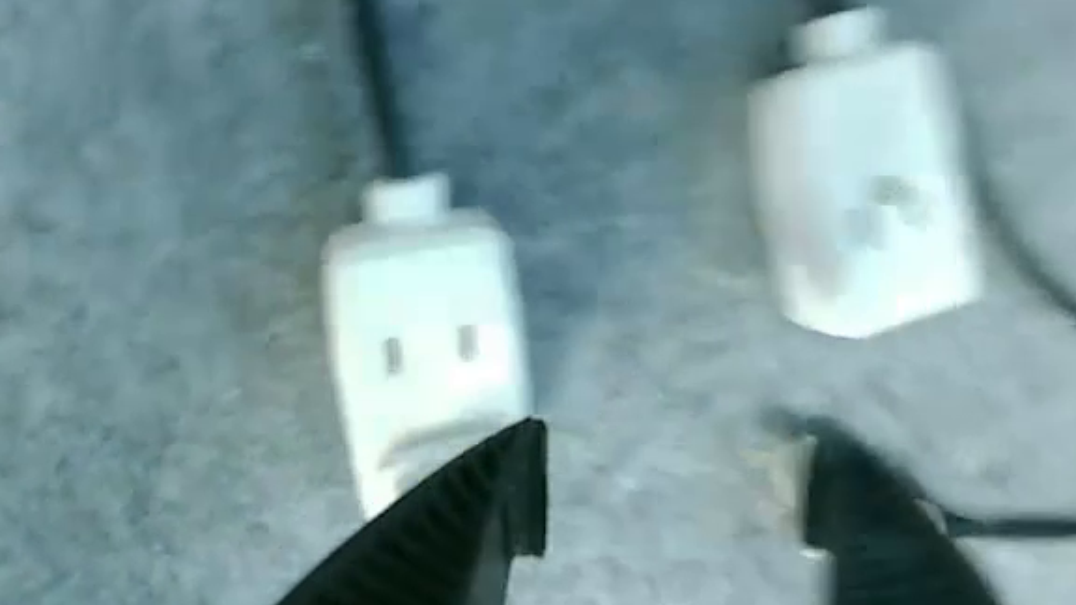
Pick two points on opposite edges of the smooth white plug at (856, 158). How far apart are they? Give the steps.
Actual size ≈ 5.7 cm
Edges: (830, 15), (887, 329)
Size in pixels = sqrt((887 - 830)^2 + (329 - 15)^2) = 319 px
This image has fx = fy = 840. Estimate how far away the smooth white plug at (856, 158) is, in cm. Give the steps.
Distance = focal length * actual size / size in pixels = 840 * 5.7 / 319 = 15.0 cm
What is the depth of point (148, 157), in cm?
13.2
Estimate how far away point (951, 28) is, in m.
0.165
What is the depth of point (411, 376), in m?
0.136
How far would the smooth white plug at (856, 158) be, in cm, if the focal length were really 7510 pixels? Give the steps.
Distance = focal length * actual size / size in pixels = 7510 * 5.7 / 319 = 134.2 cm
